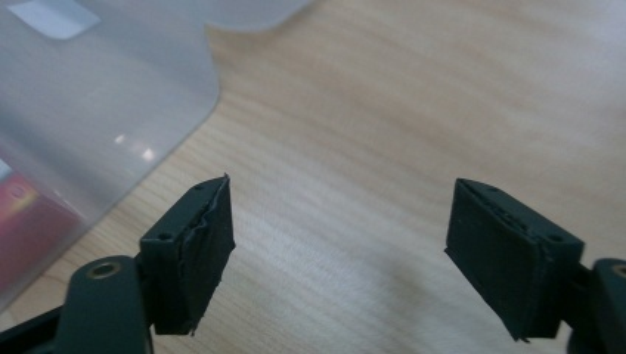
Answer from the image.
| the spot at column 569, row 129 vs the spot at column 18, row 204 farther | The spot at column 569, row 129 |
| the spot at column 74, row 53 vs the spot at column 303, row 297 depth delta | 58 millimeters |
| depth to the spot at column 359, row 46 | 192 millimeters |
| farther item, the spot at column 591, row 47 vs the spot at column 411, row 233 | The spot at column 591, row 47 |
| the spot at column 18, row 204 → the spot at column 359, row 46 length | 177 millimeters |
